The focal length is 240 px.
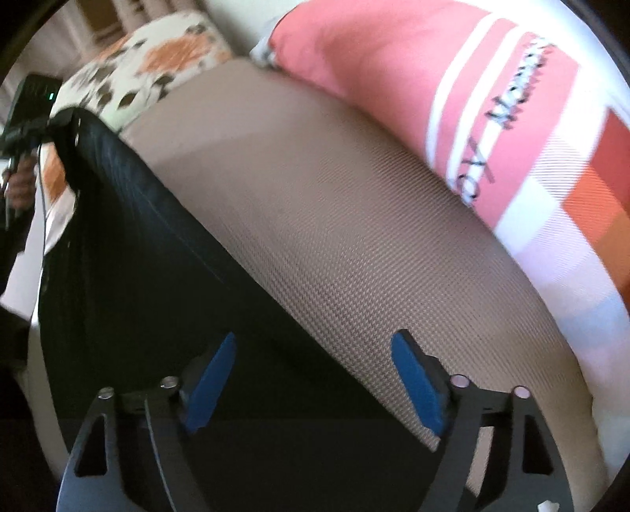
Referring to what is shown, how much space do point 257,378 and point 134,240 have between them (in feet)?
0.584

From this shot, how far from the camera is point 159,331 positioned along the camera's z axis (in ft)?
0.516

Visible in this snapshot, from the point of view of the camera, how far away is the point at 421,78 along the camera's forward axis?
11.4 cm

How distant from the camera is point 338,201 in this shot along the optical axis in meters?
0.184

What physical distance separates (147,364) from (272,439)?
0.366ft

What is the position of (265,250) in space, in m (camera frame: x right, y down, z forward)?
(-0.035, -0.012, 0.178)

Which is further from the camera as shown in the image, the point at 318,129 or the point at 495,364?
the point at 318,129

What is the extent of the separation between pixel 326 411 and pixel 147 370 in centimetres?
13.8

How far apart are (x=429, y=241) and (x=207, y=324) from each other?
16.9 cm

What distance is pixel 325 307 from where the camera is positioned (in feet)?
0.511

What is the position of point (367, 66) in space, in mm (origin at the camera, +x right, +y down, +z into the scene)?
(46, -168, 148)

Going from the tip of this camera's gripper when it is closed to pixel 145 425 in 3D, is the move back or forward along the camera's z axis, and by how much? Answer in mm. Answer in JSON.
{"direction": "back", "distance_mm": 75}

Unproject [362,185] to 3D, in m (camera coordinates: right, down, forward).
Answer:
(0.040, -0.066, 0.187)

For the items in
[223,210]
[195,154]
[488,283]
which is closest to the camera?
[488,283]

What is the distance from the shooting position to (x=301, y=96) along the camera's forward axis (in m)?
0.254

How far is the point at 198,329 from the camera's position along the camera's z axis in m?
0.156

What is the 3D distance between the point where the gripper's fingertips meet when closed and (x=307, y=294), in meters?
0.037

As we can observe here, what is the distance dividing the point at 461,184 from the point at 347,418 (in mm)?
170

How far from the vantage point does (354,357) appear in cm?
14.2

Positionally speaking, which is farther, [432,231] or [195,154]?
[195,154]

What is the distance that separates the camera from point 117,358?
0.483ft

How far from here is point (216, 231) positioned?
0.192 m

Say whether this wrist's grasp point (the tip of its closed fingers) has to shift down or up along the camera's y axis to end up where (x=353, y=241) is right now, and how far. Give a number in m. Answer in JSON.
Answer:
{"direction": "up", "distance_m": 0.055}

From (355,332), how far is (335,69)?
0.244 metres

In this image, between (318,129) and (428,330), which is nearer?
(428,330)

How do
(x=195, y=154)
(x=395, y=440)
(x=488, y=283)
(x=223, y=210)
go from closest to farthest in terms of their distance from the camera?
1. (x=395, y=440)
2. (x=488, y=283)
3. (x=223, y=210)
4. (x=195, y=154)

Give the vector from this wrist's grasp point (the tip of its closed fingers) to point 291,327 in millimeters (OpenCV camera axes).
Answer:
(-14, 1, 20)
